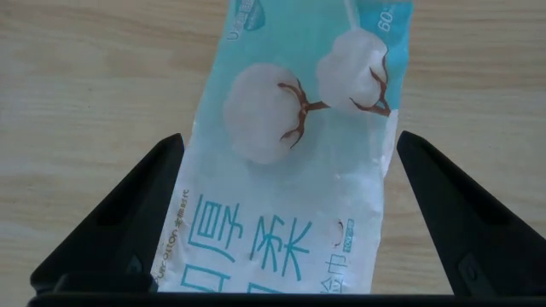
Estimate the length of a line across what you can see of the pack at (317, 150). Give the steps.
True size ~ 10.9 cm
Edge pixels: (192, 130), (389, 162)
Size in the image = sqrt((389 - 192)**2 + (162 - 130)**2) = 200 px
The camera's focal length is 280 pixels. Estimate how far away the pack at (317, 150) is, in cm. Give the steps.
Depth = focal length * true size / size in the image = 280 * 10.9 / 200 = 15.3 cm
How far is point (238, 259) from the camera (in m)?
0.14
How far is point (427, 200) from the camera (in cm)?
10.5
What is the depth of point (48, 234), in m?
0.21
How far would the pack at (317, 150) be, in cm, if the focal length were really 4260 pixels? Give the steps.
Depth = focal length * true size / size in the image = 4260 * 10.9 / 200 = 232.2 cm
